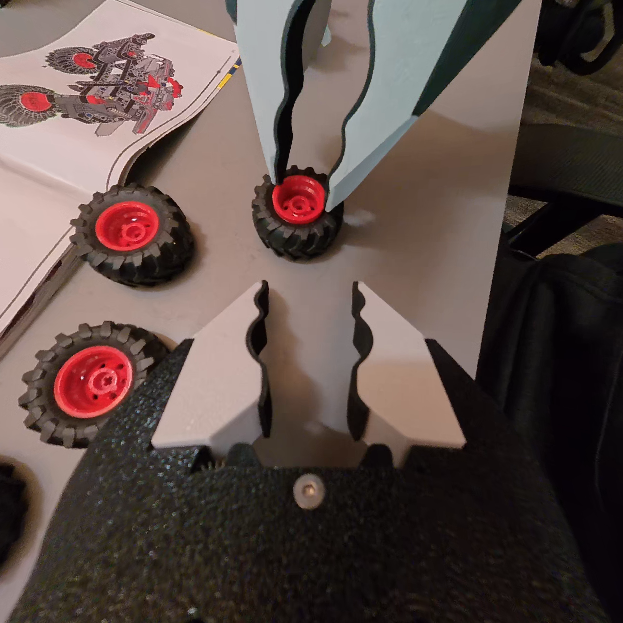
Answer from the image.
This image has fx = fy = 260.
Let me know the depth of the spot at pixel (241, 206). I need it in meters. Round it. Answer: ~0.18 meters
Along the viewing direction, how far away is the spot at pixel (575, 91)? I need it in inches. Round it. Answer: ~55 inches
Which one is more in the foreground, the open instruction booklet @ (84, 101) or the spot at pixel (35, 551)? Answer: the spot at pixel (35, 551)
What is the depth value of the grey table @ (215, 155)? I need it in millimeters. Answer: ~189 millimeters
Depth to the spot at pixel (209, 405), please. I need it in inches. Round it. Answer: ~3 inches
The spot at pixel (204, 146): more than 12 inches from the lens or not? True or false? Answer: false
